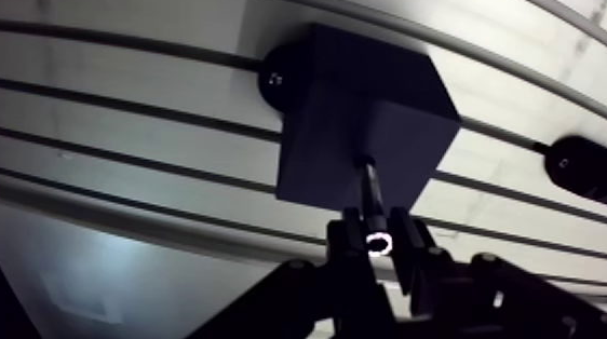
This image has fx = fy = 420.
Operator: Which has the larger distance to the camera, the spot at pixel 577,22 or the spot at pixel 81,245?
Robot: the spot at pixel 81,245
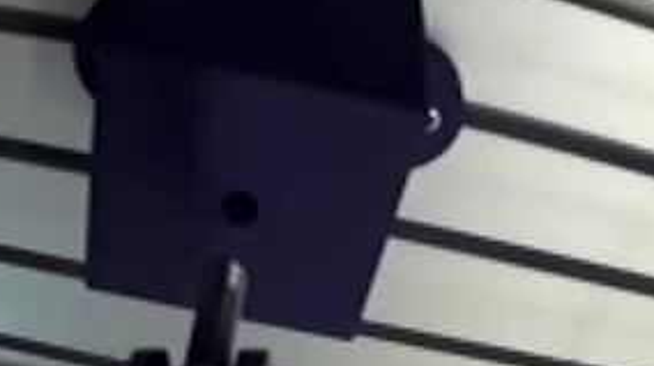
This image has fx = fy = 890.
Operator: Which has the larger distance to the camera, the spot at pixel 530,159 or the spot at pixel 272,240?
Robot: the spot at pixel 530,159
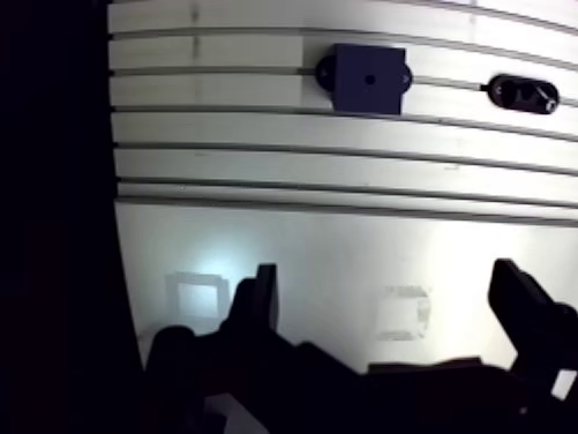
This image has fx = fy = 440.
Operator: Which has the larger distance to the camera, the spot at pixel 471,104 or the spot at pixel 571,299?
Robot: the spot at pixel 571,299
